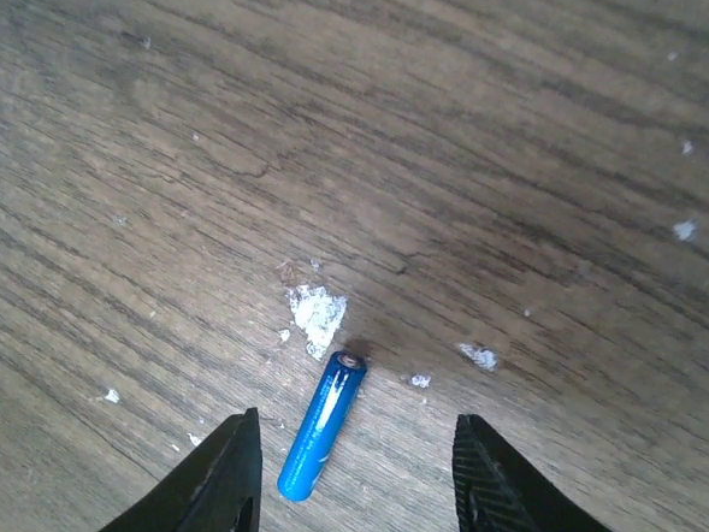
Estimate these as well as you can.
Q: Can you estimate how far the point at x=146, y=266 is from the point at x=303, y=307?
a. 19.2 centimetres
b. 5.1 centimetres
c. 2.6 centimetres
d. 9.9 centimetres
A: b
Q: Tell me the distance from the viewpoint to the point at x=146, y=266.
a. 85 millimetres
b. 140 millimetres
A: b
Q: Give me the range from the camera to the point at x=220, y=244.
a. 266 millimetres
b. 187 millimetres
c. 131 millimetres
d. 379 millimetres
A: c
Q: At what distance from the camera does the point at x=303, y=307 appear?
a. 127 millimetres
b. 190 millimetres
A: a
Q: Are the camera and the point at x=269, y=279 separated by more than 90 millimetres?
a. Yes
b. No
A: a
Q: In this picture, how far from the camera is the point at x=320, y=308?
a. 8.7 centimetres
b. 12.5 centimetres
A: b
